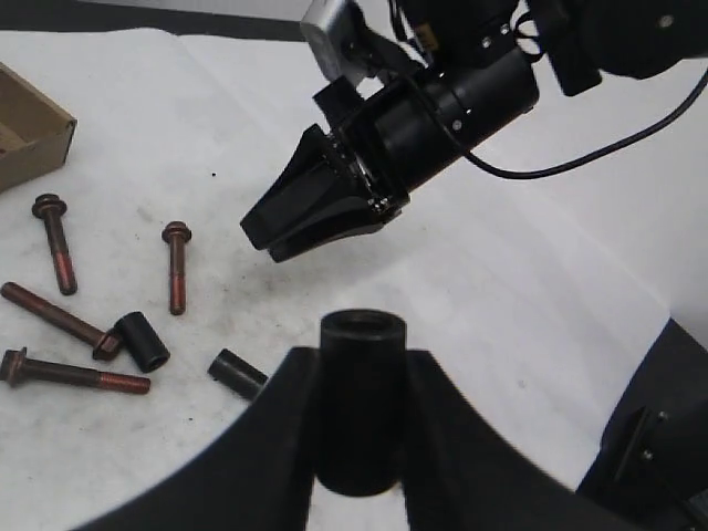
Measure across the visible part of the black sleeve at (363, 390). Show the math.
Real span ~ 3.6 cm
Endpoints: (359, 497), (366, 310)
Apparent span = sqrt((366 - 359)**2 + (497 - 310)**2) = 187 px
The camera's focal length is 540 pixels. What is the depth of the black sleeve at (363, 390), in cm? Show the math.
Distance from the camera = focal length * real span / apparent span = 540 * 3.6 / 187 = 10.4 cm
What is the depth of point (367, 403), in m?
0.103
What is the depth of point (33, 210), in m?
0.349
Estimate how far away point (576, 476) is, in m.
0.417
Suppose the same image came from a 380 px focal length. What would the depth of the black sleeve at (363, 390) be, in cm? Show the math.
Distance from the camera = focal length * real span / apparent span = 380 * 3.6 / 187 = 7.3 cm
